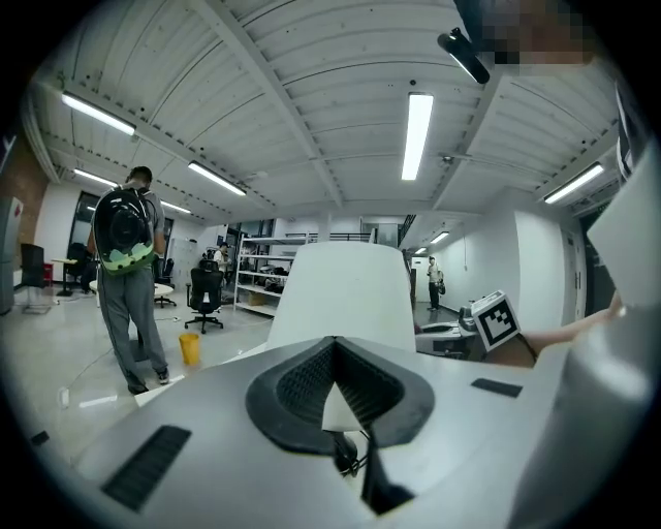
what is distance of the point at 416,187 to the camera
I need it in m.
2.52
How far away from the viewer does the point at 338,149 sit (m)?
1.94
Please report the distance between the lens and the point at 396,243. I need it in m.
5.16
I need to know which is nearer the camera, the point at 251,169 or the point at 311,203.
point at 251,169
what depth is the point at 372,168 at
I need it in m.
2.27
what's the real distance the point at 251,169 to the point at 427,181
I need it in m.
3.16
